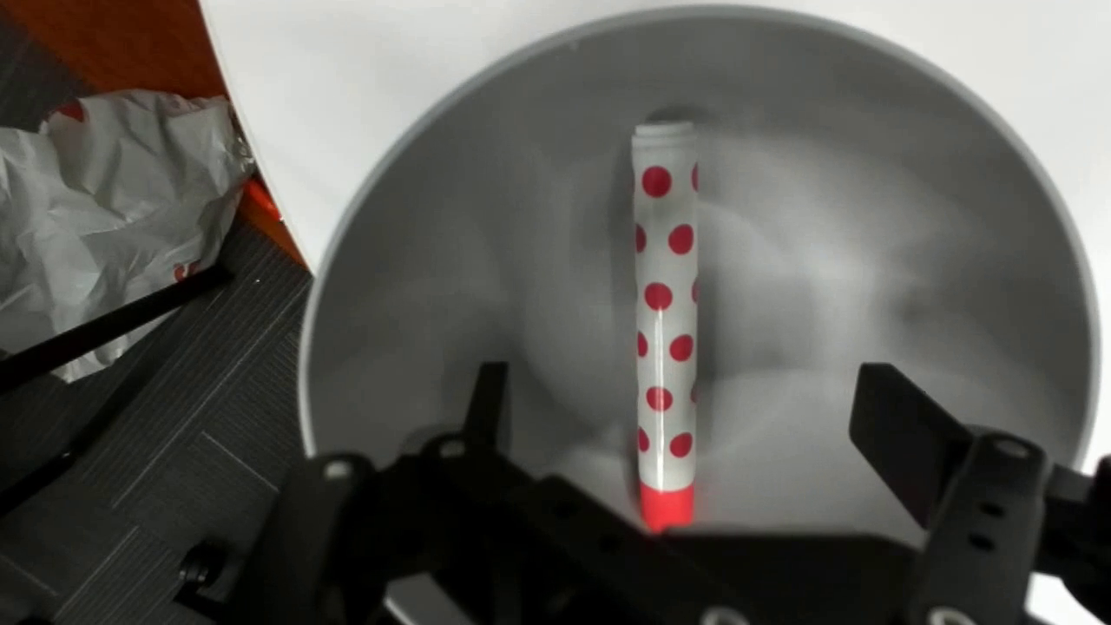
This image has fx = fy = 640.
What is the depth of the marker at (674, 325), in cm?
18.9
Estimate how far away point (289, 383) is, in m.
1.026
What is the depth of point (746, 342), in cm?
20.5
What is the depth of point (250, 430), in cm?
105.6
